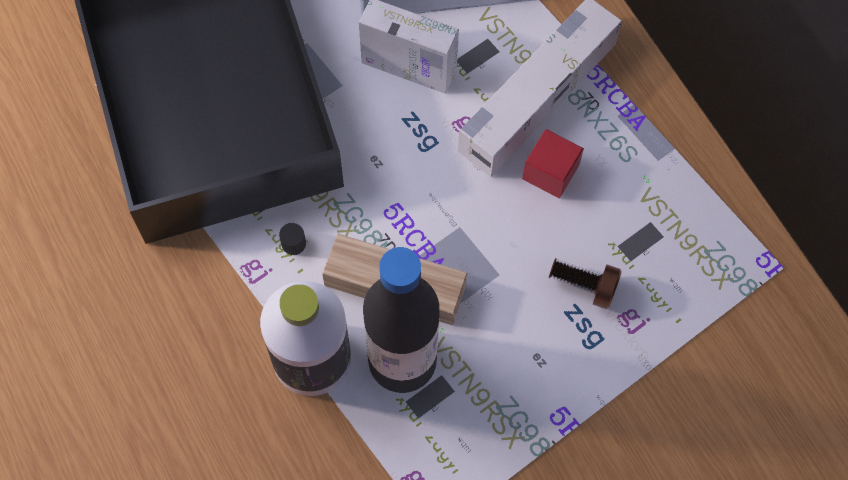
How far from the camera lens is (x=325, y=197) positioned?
1233 millimetres

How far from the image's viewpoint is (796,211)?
5.546 ft

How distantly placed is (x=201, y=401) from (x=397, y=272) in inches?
11.47

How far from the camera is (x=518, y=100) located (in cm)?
122.1

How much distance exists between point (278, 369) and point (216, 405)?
0.079 m

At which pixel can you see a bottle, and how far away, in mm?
(306, 337), 1055 mm

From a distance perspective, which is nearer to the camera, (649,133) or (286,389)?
(286,389)

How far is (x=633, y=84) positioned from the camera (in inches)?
50.44

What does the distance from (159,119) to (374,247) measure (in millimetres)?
249

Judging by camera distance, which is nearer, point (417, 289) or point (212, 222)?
point (417, 289)

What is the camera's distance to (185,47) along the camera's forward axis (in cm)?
128.7

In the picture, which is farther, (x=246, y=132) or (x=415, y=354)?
(x=246, y=132)

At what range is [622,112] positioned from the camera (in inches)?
49.92

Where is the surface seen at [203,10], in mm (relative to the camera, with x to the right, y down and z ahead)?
(-214, -223, 1302)

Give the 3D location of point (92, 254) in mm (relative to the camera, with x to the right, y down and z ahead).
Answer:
(-299, 13, 1212)

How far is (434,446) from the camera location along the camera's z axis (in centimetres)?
114.7

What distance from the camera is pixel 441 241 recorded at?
1.217 metres

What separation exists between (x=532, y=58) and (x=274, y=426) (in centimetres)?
40.8
